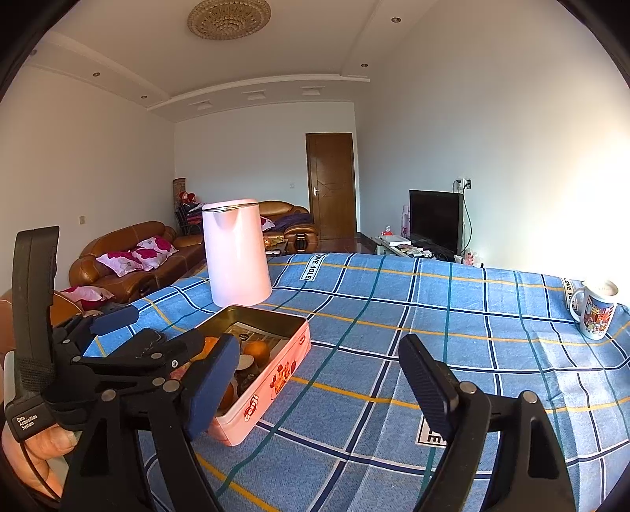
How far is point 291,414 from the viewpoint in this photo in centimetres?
22.7

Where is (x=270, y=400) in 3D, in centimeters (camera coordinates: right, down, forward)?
(-5.3, 14.5, 24.1)

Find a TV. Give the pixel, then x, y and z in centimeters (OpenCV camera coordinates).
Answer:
[435,219], at (93.2, -41.2, 172.4)

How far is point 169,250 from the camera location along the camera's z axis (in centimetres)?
264.9

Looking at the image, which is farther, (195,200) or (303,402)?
(195,200)

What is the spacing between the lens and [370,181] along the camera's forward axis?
3.706 meters

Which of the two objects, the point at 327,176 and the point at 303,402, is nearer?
the point at 303,402

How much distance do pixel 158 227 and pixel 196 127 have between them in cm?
220.4

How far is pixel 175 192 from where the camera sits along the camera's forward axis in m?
3.820

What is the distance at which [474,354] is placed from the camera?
0.279 metres

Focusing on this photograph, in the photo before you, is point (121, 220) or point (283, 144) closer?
point (121, 220)

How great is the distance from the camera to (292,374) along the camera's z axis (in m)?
0.291

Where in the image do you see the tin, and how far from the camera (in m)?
(272,390), 0.245 m

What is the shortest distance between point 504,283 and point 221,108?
191.32 inches

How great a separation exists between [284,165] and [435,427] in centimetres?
451.7

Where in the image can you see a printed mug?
(597, 311)

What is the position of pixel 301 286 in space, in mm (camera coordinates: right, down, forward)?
(-38, 33, 544)

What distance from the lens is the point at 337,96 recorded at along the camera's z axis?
3.548 meters

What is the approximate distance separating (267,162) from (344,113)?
5.784 feet

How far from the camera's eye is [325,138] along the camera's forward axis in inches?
158.91
